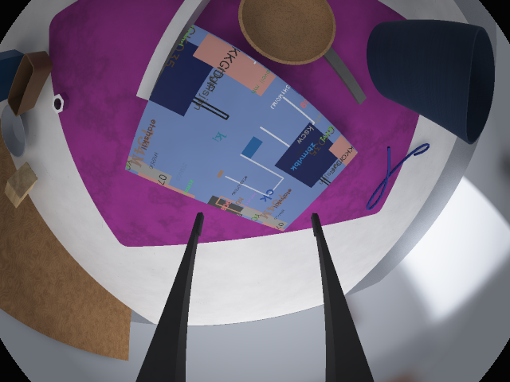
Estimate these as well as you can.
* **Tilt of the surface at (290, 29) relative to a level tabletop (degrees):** 0
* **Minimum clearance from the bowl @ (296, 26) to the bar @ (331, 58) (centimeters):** 1.1
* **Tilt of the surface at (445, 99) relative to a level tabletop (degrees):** 89
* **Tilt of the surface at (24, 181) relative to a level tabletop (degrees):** 90
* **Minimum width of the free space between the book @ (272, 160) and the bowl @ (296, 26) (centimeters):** 0.7
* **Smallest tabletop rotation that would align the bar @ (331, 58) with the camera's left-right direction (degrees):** 41
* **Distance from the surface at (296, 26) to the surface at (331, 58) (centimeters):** 4.5
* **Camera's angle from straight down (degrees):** 39
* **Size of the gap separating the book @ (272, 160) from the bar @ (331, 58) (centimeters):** 4.5
